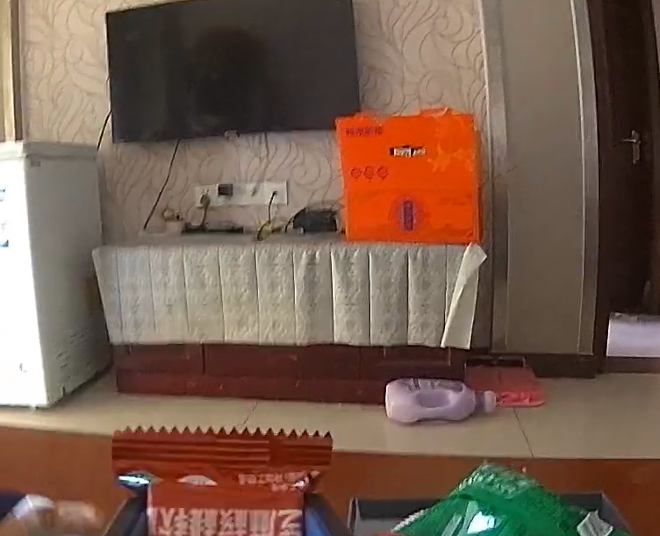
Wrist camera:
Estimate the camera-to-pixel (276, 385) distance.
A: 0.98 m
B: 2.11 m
B
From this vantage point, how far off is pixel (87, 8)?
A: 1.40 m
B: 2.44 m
B
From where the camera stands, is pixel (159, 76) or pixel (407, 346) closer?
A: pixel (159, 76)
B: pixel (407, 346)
B
